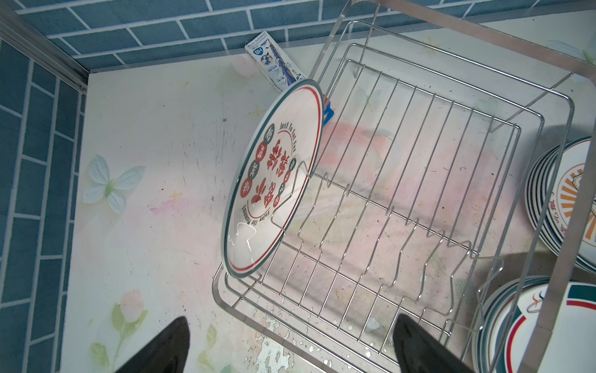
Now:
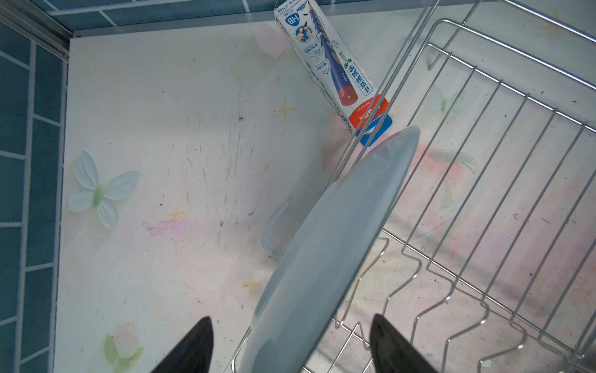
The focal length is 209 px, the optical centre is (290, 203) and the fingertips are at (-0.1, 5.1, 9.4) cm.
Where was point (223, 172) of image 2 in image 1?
[213, 160]
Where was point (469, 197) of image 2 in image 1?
[386, 158]
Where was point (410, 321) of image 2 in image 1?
[363, 254]
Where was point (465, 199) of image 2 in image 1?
[384, 160]
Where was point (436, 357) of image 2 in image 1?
[386, 279]
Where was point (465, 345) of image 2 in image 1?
[406, 266]
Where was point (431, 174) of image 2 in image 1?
[364, 145]
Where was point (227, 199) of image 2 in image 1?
[216, 179]
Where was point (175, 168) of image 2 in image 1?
[174, 160]
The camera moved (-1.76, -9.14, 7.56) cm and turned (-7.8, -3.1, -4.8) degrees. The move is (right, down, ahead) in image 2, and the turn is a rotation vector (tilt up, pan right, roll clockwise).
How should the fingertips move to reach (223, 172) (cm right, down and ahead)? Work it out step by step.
In image 1: (213, 160)
Lens distortion: small
Corrected for the turn = (213, 160) rotated by (7.8, 3.1, 4.8) degrees = (228, 124)
Disparity in y = 124 - 172 = -48 px
Pixels from centre = 124 - 203 = -79 px
Depth = (focal length * move down - pixels from centre * move ahead) / disparity = (209 * (-9.14) - (-79) * 7.56) / (-48) = (-1910.26 - (-597.24)) / (-48) = -1313.02 / (-48) = 27.4 cm
Right of the camera ≈ -8.6 cm
Down from the camera ≈ -3.8 cm
From the fingertips = (right, down, depth) - fingertips = (-8.6, -3.8, 27.4) - (-0.1, 5.1, 9.4) = (-8.5, -8.9, 18.0) cm
Between the fingers? no
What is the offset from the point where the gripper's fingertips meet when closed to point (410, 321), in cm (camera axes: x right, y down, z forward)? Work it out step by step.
In image 1: (363, 254)
Lens distortion: small
Corrected for the turn = (363, 254) rotated by (7.8, 3.1, 4.8) degrees = (371, 232)
Disparity in y = 232 - 321 = -89 px
Pixels from centre = 232 - 203 = 29 px
Depth = (focal length * move down - pixels from centre * move ahead) / disparity = (209 * (-9.14) - 29 * 7.56) / (-89) = (-1910.26 - 219.24) / (-89) = -2129.5 / (-89) = 23.9 cm
Right of the camera ≈ 13.8 cm
Down from the camera ≈ 12.5 cm
From the fingertips = (right, down, depth) - fingertips = (13.8, 12.5, 23.9) - (-0.1, 5.1, 9.4) = (13.9, 7.4, 14.5) cm
Between the fingers? no
